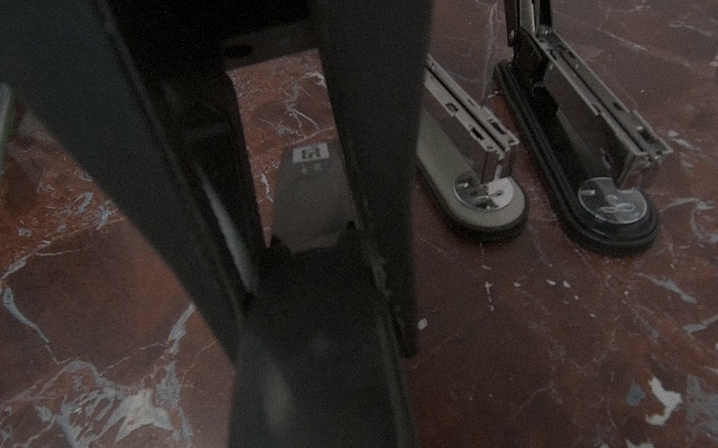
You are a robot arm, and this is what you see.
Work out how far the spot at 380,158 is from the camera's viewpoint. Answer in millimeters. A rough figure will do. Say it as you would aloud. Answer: Sixty-six millimetres.
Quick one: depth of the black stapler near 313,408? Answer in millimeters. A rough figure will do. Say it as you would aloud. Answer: Fifty-three millimetres.
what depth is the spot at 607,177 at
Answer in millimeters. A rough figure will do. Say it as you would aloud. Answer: One hundred ninety-three millimetres.
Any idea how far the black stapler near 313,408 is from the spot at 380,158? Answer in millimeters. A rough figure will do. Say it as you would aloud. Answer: Thirty-seven millimetres.
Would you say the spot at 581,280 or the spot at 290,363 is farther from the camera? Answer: The spot at 581,280.
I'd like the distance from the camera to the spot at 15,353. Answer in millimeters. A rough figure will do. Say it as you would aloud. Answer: One hundred sixty-four millimetres.
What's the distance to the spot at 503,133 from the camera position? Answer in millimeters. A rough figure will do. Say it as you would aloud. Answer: One hundred eighty millimetres.
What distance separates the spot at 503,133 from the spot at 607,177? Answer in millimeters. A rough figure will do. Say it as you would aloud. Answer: Sixty millimetres.
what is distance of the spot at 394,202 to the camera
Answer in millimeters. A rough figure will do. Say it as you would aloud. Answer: Sixty-nine millimetres.
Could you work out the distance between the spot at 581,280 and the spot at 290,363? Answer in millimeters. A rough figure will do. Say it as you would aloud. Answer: One hundred fifty-one millimetres.
